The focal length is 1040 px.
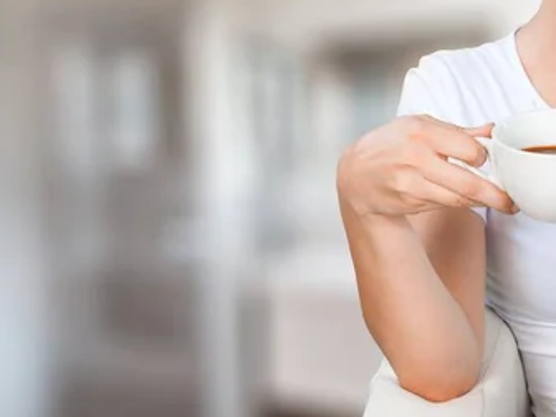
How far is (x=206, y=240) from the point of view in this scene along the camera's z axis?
2.87 metres

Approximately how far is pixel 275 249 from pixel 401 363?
5.99 ft

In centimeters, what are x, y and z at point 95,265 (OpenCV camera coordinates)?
(-52, 16, 298)

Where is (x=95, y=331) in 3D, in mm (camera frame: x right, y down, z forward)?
(-510, 344, 2934)

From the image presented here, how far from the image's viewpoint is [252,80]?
2804mm

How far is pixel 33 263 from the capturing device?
9.61ft

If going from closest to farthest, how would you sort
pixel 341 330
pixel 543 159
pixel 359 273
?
pixel 543 159
pixel 359 273
pixel 341 330

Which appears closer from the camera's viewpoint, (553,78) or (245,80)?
(553,78)

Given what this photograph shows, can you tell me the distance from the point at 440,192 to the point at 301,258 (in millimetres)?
2002

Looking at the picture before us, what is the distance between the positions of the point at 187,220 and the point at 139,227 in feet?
0.55

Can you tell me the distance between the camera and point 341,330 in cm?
271

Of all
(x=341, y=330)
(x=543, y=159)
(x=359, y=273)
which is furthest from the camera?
(x=341, y=330)

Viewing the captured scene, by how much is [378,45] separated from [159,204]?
809 mm

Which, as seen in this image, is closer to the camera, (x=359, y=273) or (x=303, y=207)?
(x=359, y=273)

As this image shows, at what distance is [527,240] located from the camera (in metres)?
1.04

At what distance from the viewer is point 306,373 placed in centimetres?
278

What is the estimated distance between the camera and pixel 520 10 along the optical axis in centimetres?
210

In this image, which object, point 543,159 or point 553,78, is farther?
point 553,78

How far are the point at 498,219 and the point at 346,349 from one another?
1698mm

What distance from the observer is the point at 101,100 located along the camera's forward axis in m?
2.96

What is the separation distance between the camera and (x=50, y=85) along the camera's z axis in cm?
296

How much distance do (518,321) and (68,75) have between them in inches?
82.3

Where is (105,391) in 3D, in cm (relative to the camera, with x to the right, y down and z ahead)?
(-47, 50, 287)
